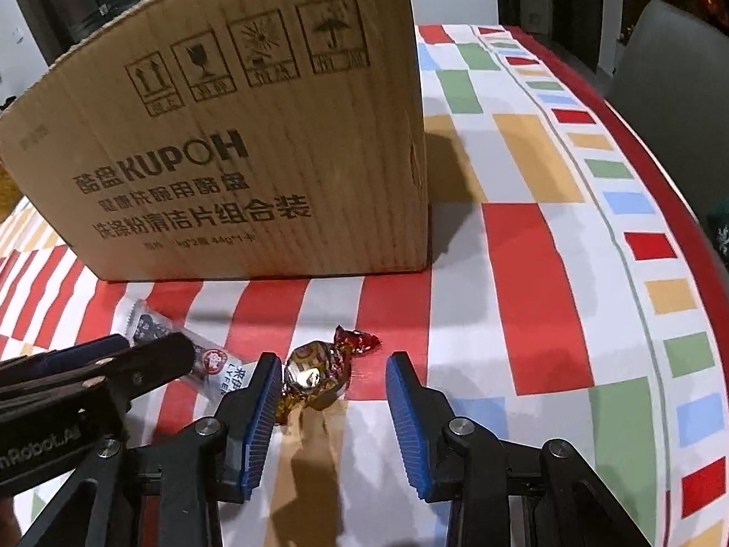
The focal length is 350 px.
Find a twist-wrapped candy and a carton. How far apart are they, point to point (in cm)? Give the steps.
Twist-wrapped candy: pixel (317, 369), depth ≈ 13.8 cm
Carton: pixel (239, 127), depth ≈ 10.8 cm
Gap across the image ≈ 9.4 cm
Depth gap = 13.8 − 10.8 = 3.0 cm
Straight-line distance = √(gap across the image² + depth gap²) = √(9.4² + 3.0²) = 9.9 cm
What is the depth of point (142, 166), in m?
0.13
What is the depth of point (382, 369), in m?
0.15
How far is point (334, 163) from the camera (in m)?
0.12
